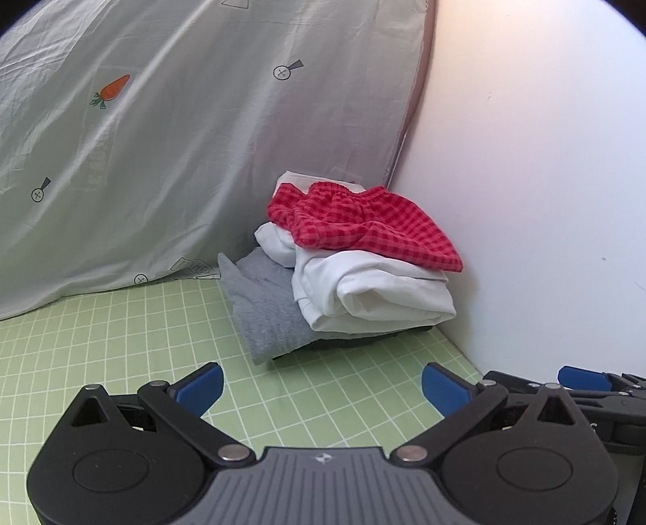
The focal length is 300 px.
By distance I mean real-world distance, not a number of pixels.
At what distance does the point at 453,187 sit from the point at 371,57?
31.2 cm

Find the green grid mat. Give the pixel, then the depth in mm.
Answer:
(121,343), 382 mm

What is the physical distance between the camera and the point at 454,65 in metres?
0.422

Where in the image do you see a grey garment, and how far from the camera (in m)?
[267,311], 0.383 m

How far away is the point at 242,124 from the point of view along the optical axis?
1.410ft

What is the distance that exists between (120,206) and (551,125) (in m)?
0.761

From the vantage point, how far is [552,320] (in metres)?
0.380

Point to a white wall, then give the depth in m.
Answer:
(545, 182), 0.353 m

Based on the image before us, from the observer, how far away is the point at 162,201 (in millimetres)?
449

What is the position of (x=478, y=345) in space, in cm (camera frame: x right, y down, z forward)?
(26.2, 10.1, 50.0)

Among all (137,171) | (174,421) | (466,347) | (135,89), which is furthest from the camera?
(466,347)

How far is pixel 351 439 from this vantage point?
0.342 metres

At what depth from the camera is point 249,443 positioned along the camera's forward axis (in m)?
0.311

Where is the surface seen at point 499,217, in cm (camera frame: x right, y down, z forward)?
(27.3, -12.8, 43.4)

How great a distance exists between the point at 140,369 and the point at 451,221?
1.943 feet

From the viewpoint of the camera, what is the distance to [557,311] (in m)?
0.371

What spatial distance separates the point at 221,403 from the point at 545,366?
0.506m

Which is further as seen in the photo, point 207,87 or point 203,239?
point 203,239

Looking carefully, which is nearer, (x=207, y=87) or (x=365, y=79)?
(x=207, y=87)

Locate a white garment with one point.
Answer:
(376, 291)

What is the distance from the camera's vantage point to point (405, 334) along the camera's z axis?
534 mm
